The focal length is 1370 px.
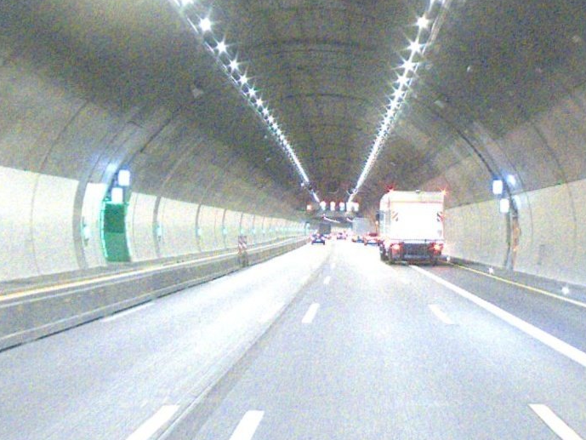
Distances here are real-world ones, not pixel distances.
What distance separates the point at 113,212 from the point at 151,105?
10170 millimetres

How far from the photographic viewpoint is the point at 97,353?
17029 mm

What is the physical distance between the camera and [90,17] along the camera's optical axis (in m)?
34.9

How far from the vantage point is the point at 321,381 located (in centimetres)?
1392

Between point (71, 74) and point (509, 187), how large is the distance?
78.6 feet

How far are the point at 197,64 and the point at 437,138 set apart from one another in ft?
72.2

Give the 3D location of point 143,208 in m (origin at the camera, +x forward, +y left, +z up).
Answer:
(64.99, 6.99, 0.48)

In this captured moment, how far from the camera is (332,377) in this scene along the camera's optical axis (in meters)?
14.4

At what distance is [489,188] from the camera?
63.9 m

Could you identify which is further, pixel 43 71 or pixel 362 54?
pixel 362 54

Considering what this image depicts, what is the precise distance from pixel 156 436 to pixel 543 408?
3.87 meters

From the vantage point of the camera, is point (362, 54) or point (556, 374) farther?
point (362, 54)

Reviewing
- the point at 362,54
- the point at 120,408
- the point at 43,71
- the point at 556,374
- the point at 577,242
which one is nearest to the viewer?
the point at 120,408

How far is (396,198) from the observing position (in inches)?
2527

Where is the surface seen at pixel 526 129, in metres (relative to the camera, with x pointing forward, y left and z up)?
(43.94, -7.56, 2.77)

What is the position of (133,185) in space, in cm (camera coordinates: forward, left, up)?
(6062, 695, 145)

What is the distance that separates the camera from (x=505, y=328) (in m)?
23.3

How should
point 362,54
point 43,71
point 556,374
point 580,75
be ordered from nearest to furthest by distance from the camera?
1. point 556,374
2. point 580,75
3. point 43,71
4. point 362,54

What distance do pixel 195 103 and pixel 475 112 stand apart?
12.9 m

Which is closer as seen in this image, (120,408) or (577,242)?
(120,408)

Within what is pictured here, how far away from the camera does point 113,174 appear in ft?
180

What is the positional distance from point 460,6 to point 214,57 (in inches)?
603

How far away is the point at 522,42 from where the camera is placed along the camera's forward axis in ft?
113
